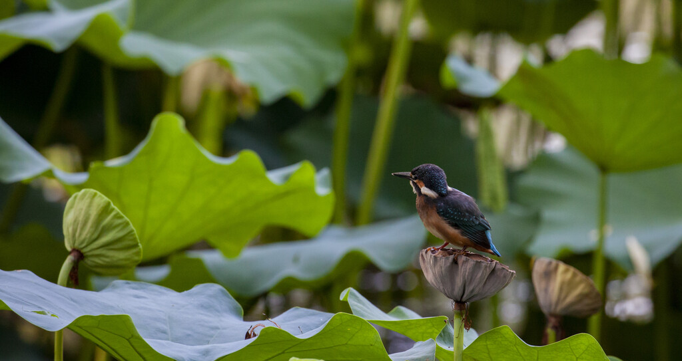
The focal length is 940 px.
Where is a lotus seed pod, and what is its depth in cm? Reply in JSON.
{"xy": [464, 274], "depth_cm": 93.4}
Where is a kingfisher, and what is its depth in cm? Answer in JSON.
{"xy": [449, 211], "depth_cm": 94.3}
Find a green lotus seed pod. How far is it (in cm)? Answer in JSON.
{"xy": [100, 233], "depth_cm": 106.1}
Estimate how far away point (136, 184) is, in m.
1.443
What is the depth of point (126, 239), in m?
1.073
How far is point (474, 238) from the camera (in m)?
0.950
